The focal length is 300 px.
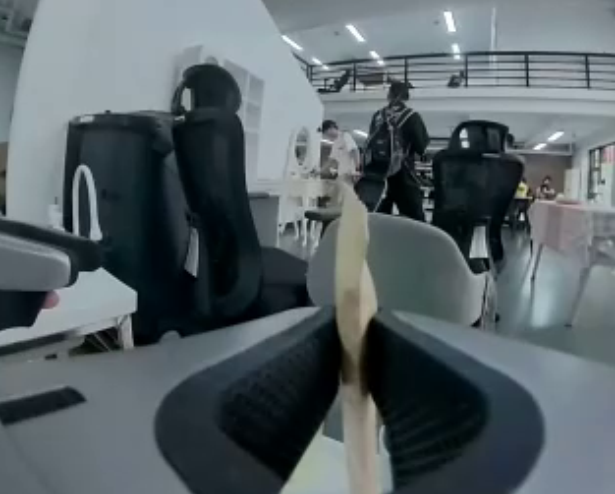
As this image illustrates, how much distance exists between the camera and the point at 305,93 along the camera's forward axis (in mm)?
4111

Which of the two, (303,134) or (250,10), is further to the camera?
(303,134)

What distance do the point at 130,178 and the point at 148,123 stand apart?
0.23m

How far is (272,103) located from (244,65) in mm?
636

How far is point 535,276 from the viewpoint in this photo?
2.30 meters

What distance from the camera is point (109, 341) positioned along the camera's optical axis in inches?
36.17

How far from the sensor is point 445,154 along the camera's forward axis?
46.45 inches

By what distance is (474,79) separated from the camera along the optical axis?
4.74m

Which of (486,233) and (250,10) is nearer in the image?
(486,233)

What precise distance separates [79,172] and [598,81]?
21.936 ft

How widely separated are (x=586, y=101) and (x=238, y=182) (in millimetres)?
5971

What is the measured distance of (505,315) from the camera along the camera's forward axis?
5.660 feet

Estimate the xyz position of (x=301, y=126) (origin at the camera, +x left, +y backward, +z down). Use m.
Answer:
(0.118, -4.112, -1.733)

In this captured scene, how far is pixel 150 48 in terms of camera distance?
1.95 metres

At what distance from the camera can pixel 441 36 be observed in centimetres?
552.1

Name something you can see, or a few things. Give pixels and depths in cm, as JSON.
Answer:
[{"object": "toothbrush", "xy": [352, 341], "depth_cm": 10.5}]

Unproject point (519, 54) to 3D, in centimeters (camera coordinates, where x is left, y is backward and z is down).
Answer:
(-390.2, -382.7, -339.8)

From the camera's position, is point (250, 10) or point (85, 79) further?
point (250, 10)
